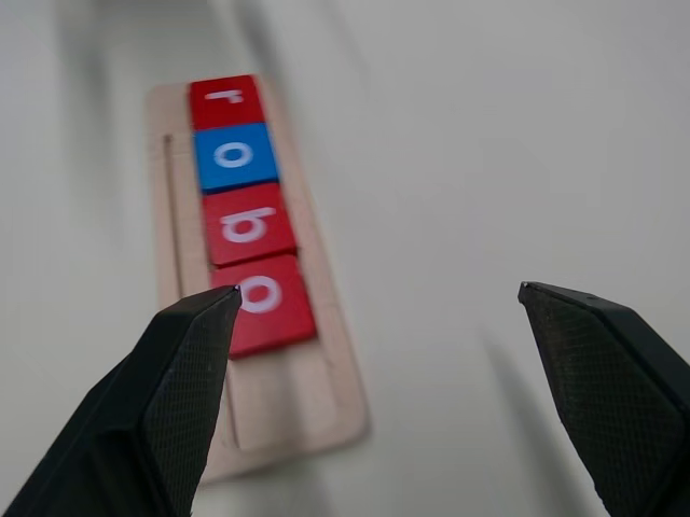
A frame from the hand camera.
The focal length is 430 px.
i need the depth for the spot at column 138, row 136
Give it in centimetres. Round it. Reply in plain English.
It's about 19 cm away.

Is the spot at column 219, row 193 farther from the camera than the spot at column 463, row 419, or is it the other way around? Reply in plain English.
That would be the spot at column 219, row 193.

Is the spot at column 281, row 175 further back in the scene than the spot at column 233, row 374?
yes

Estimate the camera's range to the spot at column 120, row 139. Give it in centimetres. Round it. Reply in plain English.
Its depth is about 18 cm.

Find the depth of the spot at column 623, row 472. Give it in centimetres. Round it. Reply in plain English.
7 cm, roughly.

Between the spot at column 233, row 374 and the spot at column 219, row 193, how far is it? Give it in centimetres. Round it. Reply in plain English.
Looks like 7 cm.

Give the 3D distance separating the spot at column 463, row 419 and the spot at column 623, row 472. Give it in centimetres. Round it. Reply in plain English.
Estimated: 8 cm.

